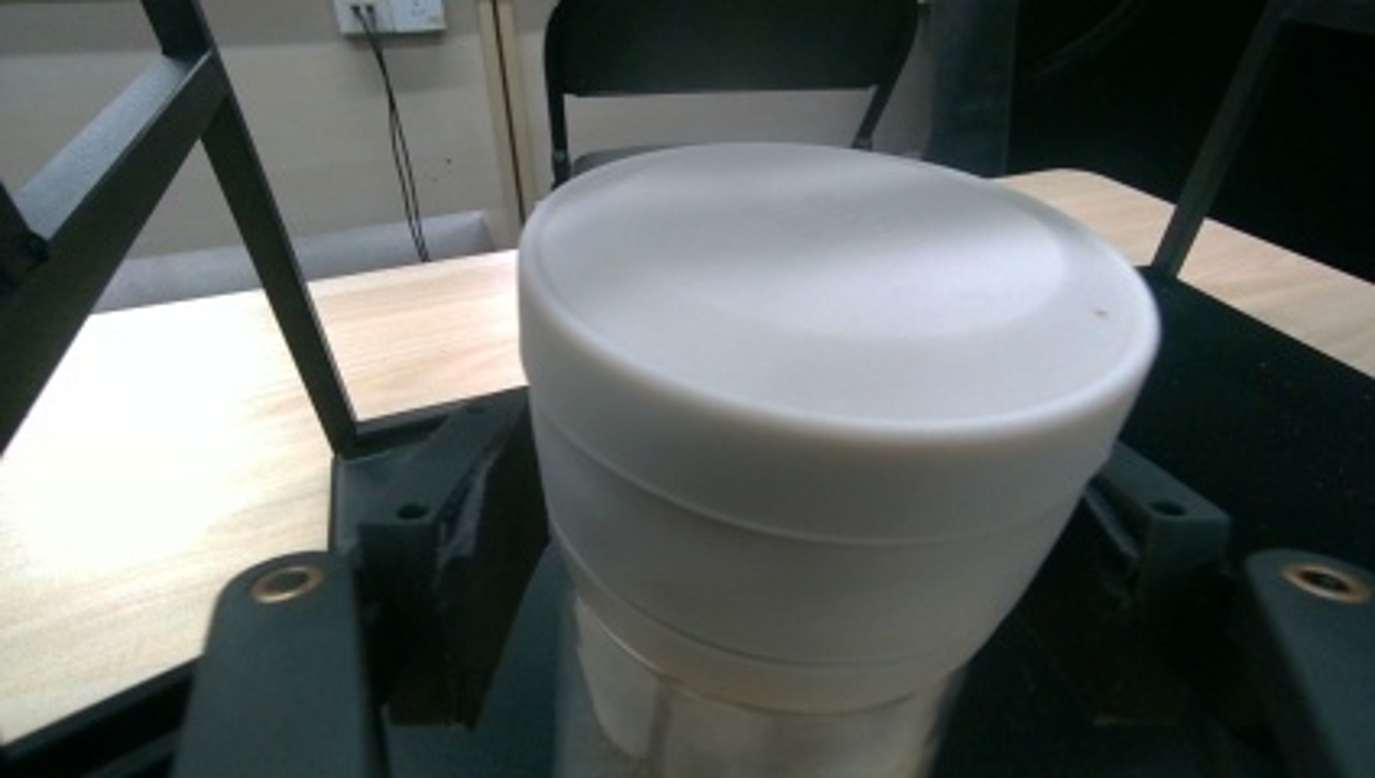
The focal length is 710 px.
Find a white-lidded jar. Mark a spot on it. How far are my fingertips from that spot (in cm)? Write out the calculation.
Where the fingertips would meet: pixel (751, 432), depth ≈ 11.2 cm
White-lidded jar: pixel (828, 403), depth ≈ 5.5 cm
Ahead = object depth - fingertip depth = 5.5 - 11.2 = -5.7 cm
Right of the fingertips ≈ 0.0 cm
Down from the fingertips ≈ -0.6 cm
Total distance = sqrt(ahead^2 + right^2 + down^2) = sqrt((-5.7)^2 + 0.0^2 + (-0.6)^2) = 5.7 cm
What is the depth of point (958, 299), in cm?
6.8
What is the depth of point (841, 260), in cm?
7.3
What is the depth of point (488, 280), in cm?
41.0
